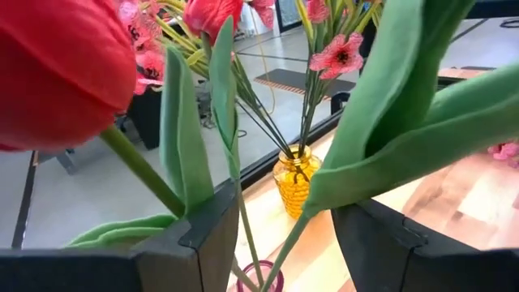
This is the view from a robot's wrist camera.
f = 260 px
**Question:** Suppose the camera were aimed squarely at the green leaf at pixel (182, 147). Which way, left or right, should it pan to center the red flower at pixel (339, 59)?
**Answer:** Right.

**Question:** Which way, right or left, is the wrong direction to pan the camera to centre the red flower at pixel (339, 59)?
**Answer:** Left.

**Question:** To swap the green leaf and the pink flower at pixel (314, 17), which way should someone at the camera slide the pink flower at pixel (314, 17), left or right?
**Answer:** Left.

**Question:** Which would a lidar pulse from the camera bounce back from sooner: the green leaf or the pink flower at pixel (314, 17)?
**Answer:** The green leaf.

